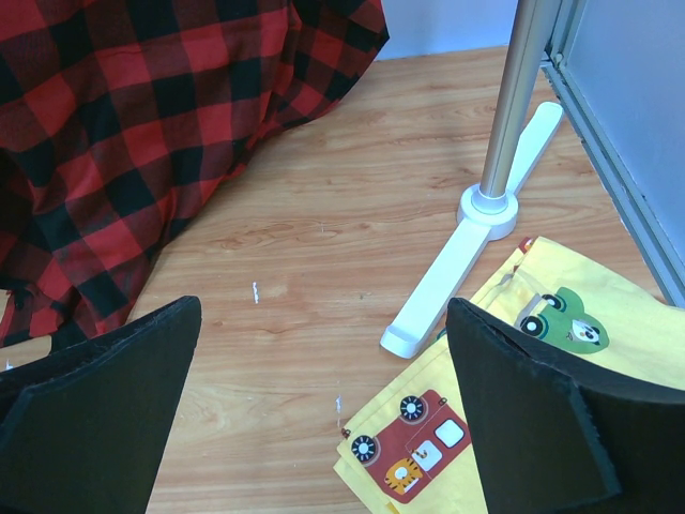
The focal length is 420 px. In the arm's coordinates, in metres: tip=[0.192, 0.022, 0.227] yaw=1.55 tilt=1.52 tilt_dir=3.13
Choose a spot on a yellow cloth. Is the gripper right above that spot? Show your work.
Yellow cloth: at (550, 291)
Spot straight below the gripper: (366, 447)
Offset right in the image ≈ 0.171 m
Offset up in the image ≈ 0.122 m
Image right, in the arm's axes = (cos(yaw), sin(yaw)) = (cos(1.55), sin(1.55)) = (0.021, 1.000)
Image up, in the arm's axes = (-sin(yaw), cos(yaw)) = (-1.000, 0.021)
Move = offset right × image right + offset up × image up = 0.171 × (0.021, 1.000) + 0.122 × (-1.000, 0.021) = (-0.118, 0.174) m
New position = tip + move = (0.192, 0.022) + (-0.118, 0.174) = (0.074, 0.196) m
Length of the move = √((-0.118)² + 0.174²) = 0.210 m
Lined up (within 0.02 m)? 0.210 ≥ 0.02, so no
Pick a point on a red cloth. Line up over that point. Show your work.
Red cloth: at (136, 104)
Spot straight below the gripper: (366, 447)
Offset right in the image ≈ -0.200 m
Offset up in the image ≈ 0.281 m
Image right, in the arm's axes = (cos(yaw), sin(yaw)) = (cos(1.55), sin(1.55)) = (0.021, 1.000)
Image up, in the arm's axes = (-sin(yaw), cos(yaw)) = (-1.000, 0.021)
Move = offset right × image right + offset up × image up = -0.200 × (0.021, 1.000) + 0.281 × (-1.000, 0.021) = (-0.285, -0.194) m
New position = tip + move = (0.192, 0.022) + (-0.285, -0.194) = (-0.093, -0.172) m
Length of the move = √((-0.285)² + (-0.194)²) = 0.345 m
Lined up to begin with (within 0.02 m)? 0.345 ≥ 0.02, so no
